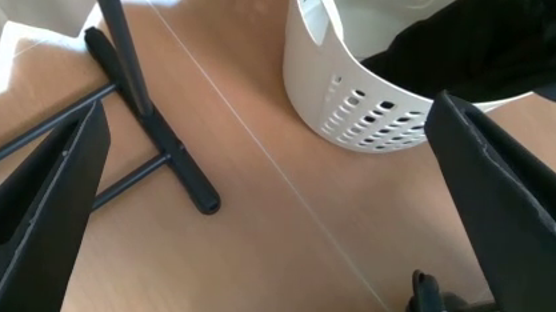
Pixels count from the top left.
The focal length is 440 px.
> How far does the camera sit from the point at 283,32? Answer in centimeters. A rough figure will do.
84 centimeters.
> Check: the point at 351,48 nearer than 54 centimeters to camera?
no
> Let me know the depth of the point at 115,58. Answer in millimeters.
The point at 115,58 sits about 739 millimeters away.
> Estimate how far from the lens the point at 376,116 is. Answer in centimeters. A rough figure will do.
I'd estimate 57 centimeters.
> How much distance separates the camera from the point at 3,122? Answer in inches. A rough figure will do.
Its depth is about 28 inches.
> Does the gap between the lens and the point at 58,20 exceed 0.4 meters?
yes
